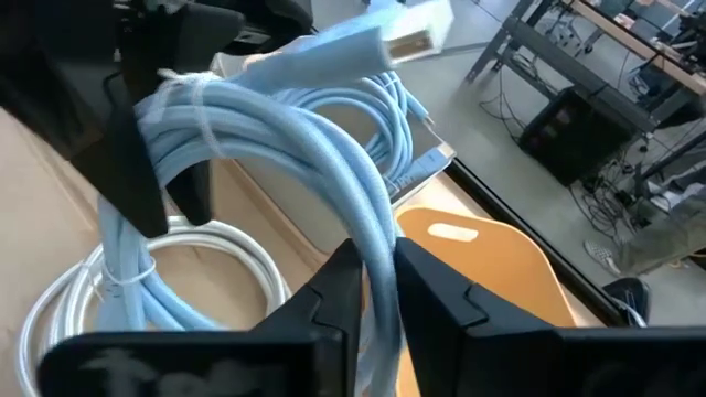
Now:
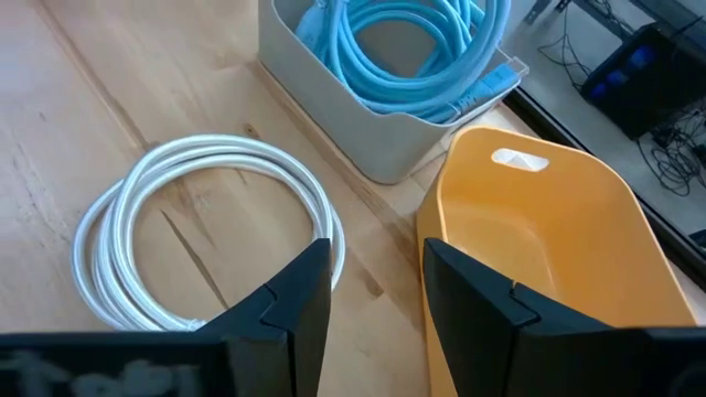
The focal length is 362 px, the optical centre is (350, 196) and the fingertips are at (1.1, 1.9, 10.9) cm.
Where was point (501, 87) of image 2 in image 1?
[434, 168]
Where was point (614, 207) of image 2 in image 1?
[532, 271]
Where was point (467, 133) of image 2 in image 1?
[405, 213]
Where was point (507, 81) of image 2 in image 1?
[439, 162]
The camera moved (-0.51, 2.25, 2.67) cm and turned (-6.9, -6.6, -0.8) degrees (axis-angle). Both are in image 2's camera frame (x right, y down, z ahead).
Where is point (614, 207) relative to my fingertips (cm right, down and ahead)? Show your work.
In image 1: (532, 271)
Lens distortion: small
With the camera's turn undone = (532, 271) rotated by (6.9, 6.6, 0.8) degrees = (583, 233)
Disparity in x = 583 - 614 = -31 px
Pixels from centre = 583 - 350 = 233 px
Depth = (focal length · move right - pixels from centre · move ahead) / disparity = (362 · (-0.51) - 233 · 2.67) / (-31) = (-184.62 - 622.11) / (-31) = -806.73 / (-31) = 26.0 cm
Right of the camera ≈ 19.3 cm
Down from the camera ≈ 0.8 cm
From the fingertips = (right, down, depth) - fingertips = (19.3, 0.8, 26.0) - (1.1, 1.9, 10.9) = (18.2, -1.1, 15.1) cm
Between the fingers? no
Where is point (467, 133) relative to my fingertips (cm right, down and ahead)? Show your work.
In image 1: (405, 213)
Lens distortion: small
With the camera's turn undone = (405, 213) rotated by (6.9, 6.6, 0.8) degrees = (449, 170)
Disparity in y = 170 - 133 = 37 px
Pixels from centre = 170 - 196 = -26 px
Depth = (focal length · move down - pixels from centre · move ahead) / disparity = (362 · 2.25 - (-26) · 2.67) / 37 = (814.5 - (-69.42)) / 37 = 883.92 / 37 = 23.9 cm
Right of the camera = (x - centre x) · depth / focal length = (467 - 350) · 23.9 / 362 = 7.7 cm
Down from the camera = (y - centre y) · depth / focal length = (133 - 196) · 23.9 / 362 = -4.2 cm
From the fingertips = (right, down, depth) - fingertips = (7.7, -4.2, 23.9) - (1.1, 1.9, 10.9) = (6.6, -6.1, 13.0) cm
Between the fingers? no
